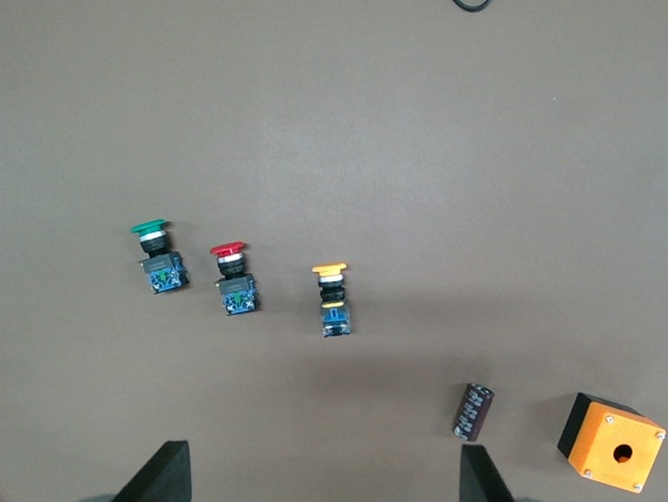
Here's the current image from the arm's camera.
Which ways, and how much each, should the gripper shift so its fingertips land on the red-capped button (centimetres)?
13.8 centimeters to the left, 6.0 centimeters up and 34.9 centimeters forward
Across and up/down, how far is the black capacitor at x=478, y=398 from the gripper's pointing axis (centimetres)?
15.0 centimeters to the right and 11.0 centimeters down
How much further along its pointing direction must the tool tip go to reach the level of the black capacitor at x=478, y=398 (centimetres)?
35.4 centimeters
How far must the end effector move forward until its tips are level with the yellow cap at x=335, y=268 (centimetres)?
34.9 centimeters
